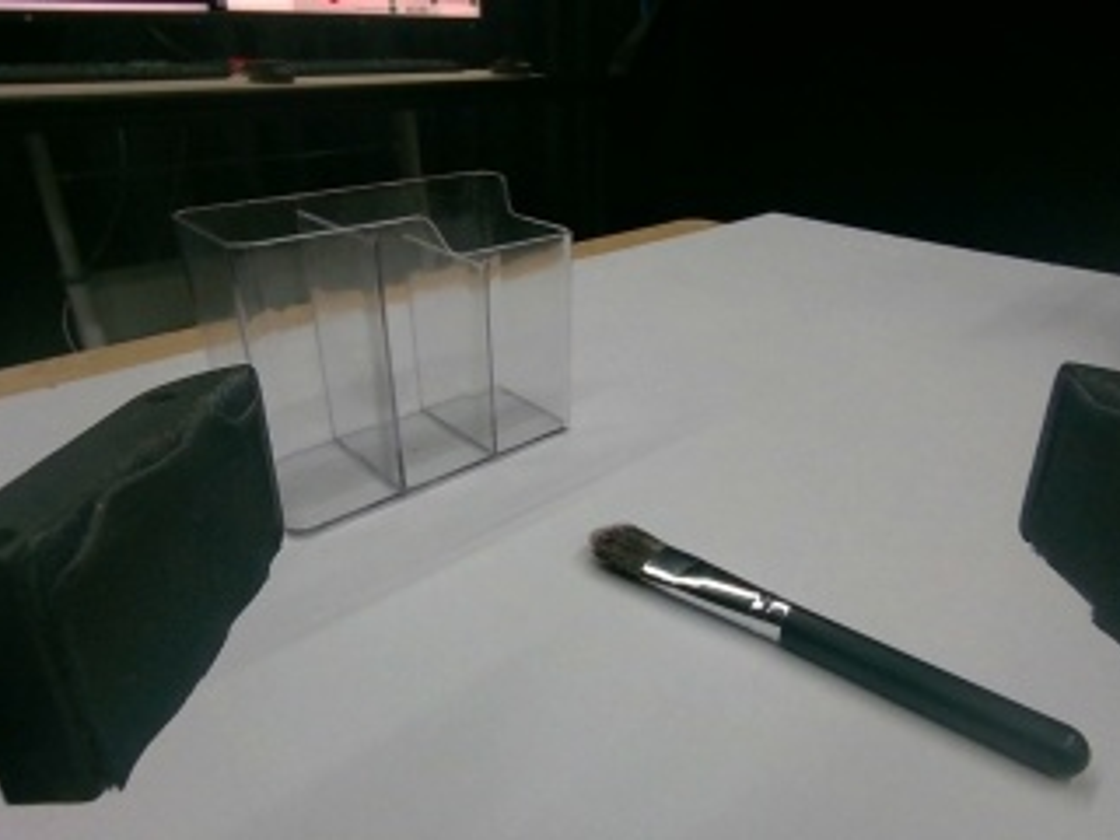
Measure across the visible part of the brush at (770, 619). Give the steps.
Physical span ~ 14.0 cm
Edges: (594, 539), (1087, 764)
Apparent span = sqrt((1087 - 594)**2 + (764 - 539)**2) = 542 px
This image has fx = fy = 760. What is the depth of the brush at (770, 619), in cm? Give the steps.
Depth = focal length * physical span / apparent span = 760 * 14.0 / 542 = 19.6 cm
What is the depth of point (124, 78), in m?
1.20
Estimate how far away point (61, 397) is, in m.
0.35
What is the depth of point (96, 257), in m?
1.64
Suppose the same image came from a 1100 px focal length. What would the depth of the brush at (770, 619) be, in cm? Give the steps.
Depth = focal length * physical span / apparent span = 1100 * 14.0 / 542 = 28.4 cm
